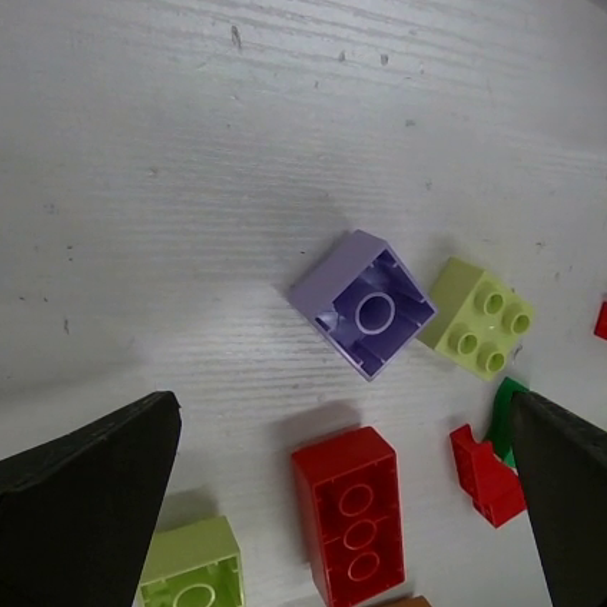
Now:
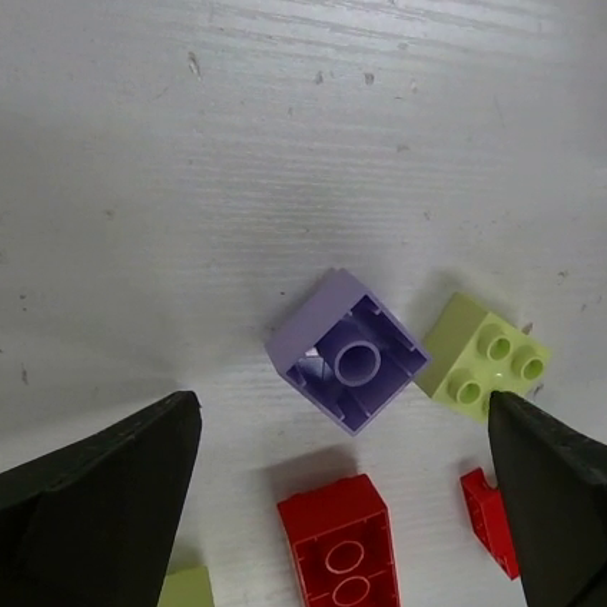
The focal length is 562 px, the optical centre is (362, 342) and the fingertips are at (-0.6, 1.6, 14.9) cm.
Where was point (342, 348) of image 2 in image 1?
[363, 298]
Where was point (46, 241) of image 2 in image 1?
[94, 194]
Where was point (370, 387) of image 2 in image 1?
[385, 335]
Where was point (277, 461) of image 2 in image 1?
[290, 415]
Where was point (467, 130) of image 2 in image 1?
[464, 111]
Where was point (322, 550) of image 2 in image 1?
[336, 493]
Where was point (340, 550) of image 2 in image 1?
[351, 493]
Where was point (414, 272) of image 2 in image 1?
[416, 237]
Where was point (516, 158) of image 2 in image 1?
[503, 137]
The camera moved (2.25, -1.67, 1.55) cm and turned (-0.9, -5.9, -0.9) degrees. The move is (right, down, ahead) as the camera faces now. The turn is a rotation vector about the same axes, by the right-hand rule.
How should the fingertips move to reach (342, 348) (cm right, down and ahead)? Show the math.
Match in image 1: (363, 298)
Lens distortion: small
Corrected for the turn = (363, 298) rotated by (0.9, 5.9, 0.9) degrees = (422, 289)
Shift in x = 422 − 342 = 80 px
Pixels from centre = 422 − 362 = 60 px
Depth = (focal length × move right − pixels from centre × move ahead) / shift = (562 × 2.25 − 60 × 1.55) / 80 = (1264.5 − 93) / 80 = 1171.5 / 80 = 14.6 cm
Right of the camera = (x − centre x) × depth / focal length = (342 − 362) × 14.6 / 562 = -0.5 cm
Down from the camera = (y − centre y) × depth / focal length = (348 − 342) × 14.6 / 562 = 0.2 cm
From the fingertips = (right, down, depth) − fingertips = (-0.5, 0.2, 14.6) − (-0.6, 1.6, 14.9) = (0.1, -1.4, -0.3) cm
Between the fingers? maybe
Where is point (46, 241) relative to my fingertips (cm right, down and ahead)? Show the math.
Match in image 1: (94, 194)
Lens distortion: small
Corrected for the turn = (94, 194) rotated by (0.9, 5.9, 0.9) degrees = (163, 187)
Shift in x = 163 − 46 = 117 px
Pixels from centre = 163 − 362 = -199 px
Depth = (focal length × move right − pixels from centre × move ahead) / shift = (562 × 2.25 − (-199) × 1.55) / 117 = (1264.5 − (-308.45)) / 117 = 1572.95 / 117 = 13.4 cm
Right of the camera = (x − centre x) × depth / focal length = (46 − 362) × 13.4 / 562 = -7.5 cm
Down from the camera = (y − centre y) × depth / focal length = (241 − 342) × 13.4 / 562 = -2.4 cm
From the fingertips = (right, down, depth) − fingertips = (-7.5, -2.4, 13.4) − (-0.6, 1.6, 14.9) = (-6.9, -4.0, -1.5) cm
Between the fingers? no
